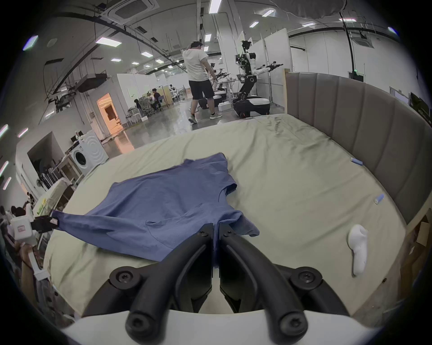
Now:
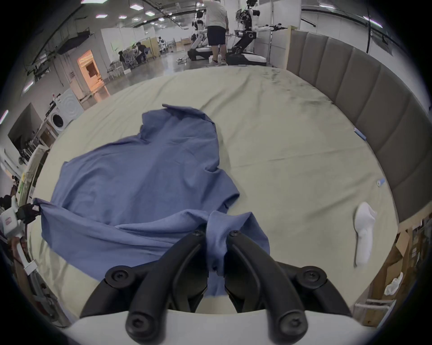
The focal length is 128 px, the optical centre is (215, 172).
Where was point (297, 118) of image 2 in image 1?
[297, 168]
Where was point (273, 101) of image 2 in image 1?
[277, 156]
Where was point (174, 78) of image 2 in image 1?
[193, 137]
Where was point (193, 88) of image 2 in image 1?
[212, 150]
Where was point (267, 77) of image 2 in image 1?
[271, 129]
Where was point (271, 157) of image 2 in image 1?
[276, 208]
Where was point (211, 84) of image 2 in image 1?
[226, 145]
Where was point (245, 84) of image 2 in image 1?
[254, 142]
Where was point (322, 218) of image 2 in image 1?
[318, 246]
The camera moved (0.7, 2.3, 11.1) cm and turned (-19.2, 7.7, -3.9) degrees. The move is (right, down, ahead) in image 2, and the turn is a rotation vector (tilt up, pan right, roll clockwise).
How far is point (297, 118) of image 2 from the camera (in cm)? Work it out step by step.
In image 1: (297, 168)
Lens distortion: too large to triangulate
Estimated depth: about 30.1 cm
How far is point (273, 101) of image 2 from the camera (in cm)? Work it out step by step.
In image 1: (277, 156)
Lens distortion: too large to triangulate
Estimated depth: about 34.7 cm
